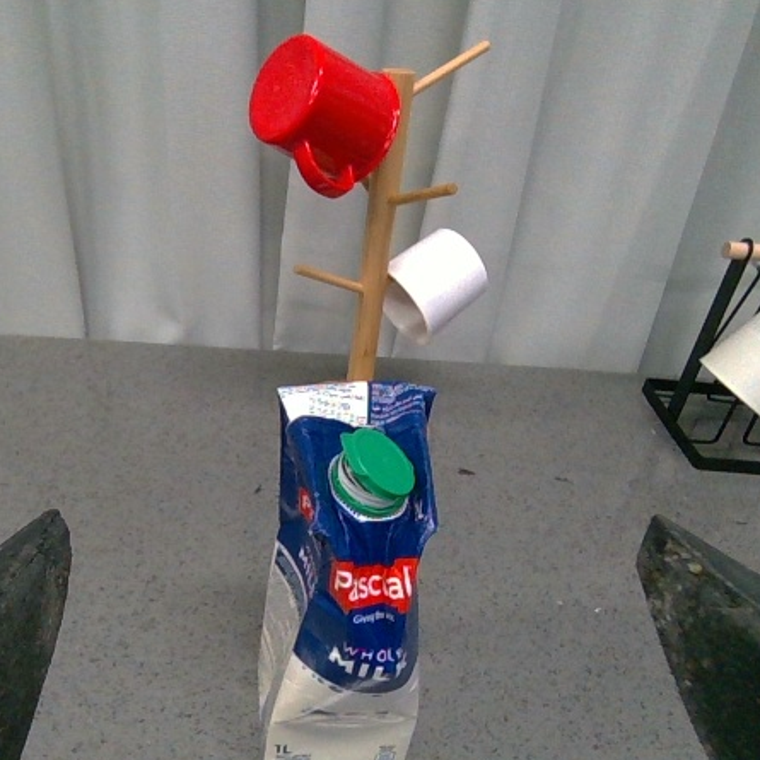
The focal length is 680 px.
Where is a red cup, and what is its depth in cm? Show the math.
Pixel: (330, 111)
Opposite edges: (268, 57), (379, 160)
Size in pixels = √((379 − 268)² + (160 − 57)²) = 151 px
Physical size ≈ 9.4 cm
Depth = focal length × physical size / size in pixels = 680 × 9.4 / 151 = 42.3 cm
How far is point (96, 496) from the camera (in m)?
0.513
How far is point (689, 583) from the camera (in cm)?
8.8
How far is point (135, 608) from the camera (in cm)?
42.8
